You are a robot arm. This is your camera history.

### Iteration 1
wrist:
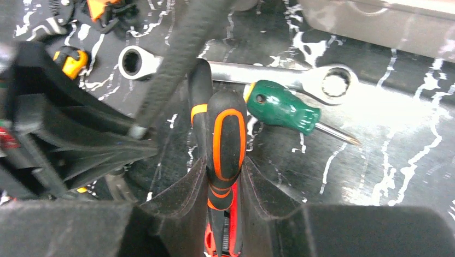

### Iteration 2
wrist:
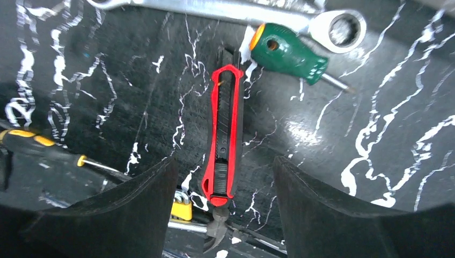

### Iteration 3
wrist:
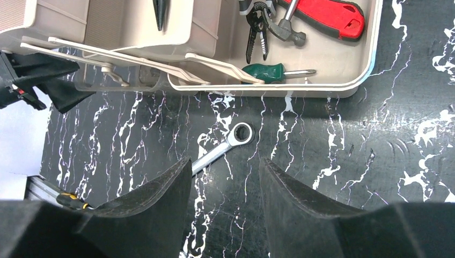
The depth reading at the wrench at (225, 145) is thirty-five centimetres.
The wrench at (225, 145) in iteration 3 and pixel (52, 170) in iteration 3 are fifty-eight centimetres apart.
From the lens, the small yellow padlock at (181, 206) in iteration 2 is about twenty-six centimetres away.
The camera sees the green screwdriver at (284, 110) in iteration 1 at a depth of eighteen centimetres.
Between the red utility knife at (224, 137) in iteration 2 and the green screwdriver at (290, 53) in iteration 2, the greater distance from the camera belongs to the red utility knife.
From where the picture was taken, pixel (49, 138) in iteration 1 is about twelve centimetres away.
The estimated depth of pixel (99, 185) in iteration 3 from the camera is fifty-three centimetres.
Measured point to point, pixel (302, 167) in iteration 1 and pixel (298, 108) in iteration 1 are six centimetres apart.
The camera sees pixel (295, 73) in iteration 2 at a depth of eighteen centimetres.
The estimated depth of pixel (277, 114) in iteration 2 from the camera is twenty-two centimetres.
